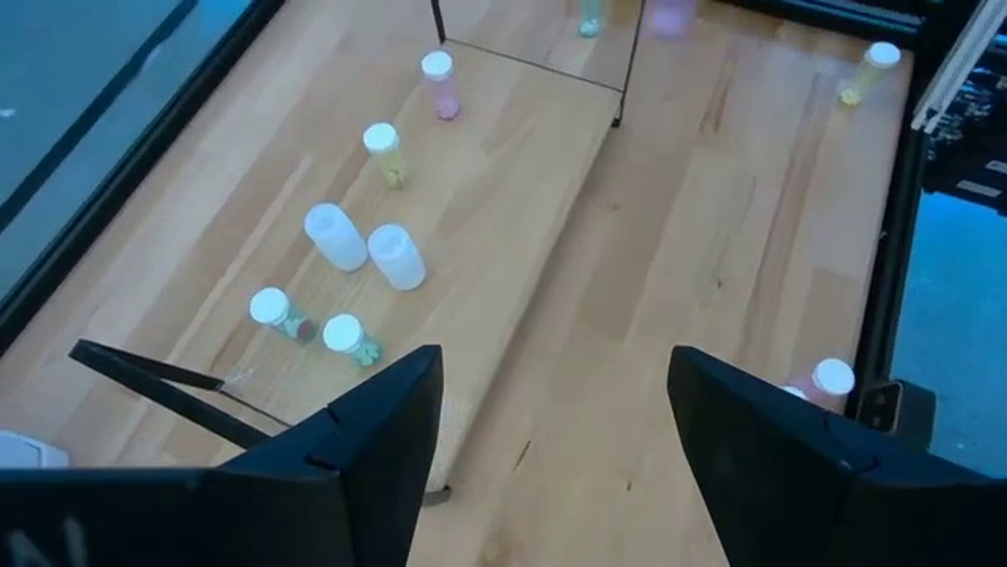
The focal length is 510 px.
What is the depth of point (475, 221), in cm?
45.4
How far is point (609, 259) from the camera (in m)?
0.483
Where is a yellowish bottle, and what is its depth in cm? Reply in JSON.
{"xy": [379, 134], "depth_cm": 41.6}
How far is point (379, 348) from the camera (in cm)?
41.2
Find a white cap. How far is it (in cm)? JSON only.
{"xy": [271, 304], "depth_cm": 36.5}
